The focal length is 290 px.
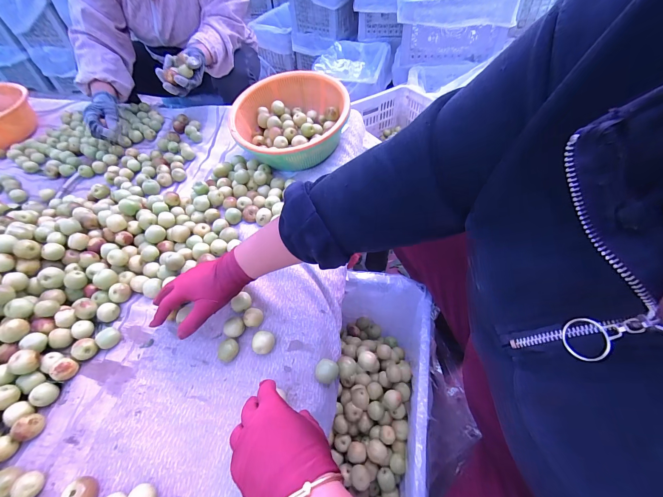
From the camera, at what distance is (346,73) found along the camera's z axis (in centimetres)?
145.5

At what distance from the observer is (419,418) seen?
44.0cm

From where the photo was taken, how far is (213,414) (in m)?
0.37

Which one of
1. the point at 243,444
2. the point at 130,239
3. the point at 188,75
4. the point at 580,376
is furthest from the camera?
the point at 188,75

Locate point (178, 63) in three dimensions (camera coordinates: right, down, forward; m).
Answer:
(-0.346, -0.418, 0.664)

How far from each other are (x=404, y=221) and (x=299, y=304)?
230 millimetres

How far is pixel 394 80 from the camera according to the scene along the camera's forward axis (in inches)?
60.56

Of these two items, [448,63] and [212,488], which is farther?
[448,63]

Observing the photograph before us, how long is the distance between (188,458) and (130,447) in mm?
74

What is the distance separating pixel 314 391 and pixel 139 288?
34.7 cm

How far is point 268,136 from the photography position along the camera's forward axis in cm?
68.9

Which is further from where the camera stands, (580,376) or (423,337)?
(423,337)

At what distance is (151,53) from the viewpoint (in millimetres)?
969

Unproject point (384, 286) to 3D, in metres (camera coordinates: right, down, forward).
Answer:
(0.108, 0.079, 0.599)

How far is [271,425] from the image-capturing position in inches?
10.60

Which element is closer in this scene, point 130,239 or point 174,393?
point 174,393

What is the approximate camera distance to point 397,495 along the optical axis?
0.47m

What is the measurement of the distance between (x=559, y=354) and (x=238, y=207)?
0.54 m

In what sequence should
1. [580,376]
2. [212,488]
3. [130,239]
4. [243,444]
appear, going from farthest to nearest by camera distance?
[130,239] → [212,488] → [243,444] → [580,376]

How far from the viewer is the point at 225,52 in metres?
0.80

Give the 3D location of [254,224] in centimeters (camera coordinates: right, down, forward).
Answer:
(-15.1, -4.8, 57.3)

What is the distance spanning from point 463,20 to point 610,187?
1.59m

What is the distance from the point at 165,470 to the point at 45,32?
2.20 m
